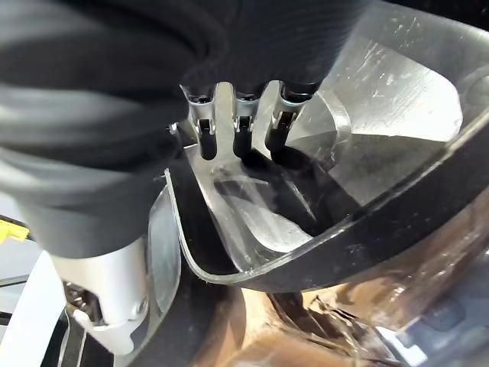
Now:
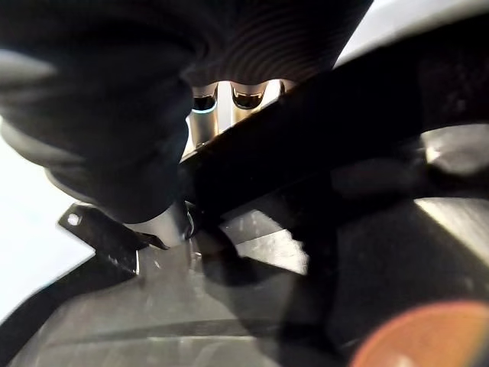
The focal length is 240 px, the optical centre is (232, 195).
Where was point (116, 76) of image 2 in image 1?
on the gripper
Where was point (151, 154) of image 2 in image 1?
on the gripper
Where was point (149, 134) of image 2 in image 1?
on the gripper
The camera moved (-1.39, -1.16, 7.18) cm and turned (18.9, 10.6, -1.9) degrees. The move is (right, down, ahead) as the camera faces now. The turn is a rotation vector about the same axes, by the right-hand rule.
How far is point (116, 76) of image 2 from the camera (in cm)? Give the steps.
Same point in image 1: it moves with the camera, so can't triangulate
Estimated depth ≈ 4.0 cm
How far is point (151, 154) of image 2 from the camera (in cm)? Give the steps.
Same point in image 1: it moves with the camera, so can't triangulate
Estimated depth ≈ 6.1 cm
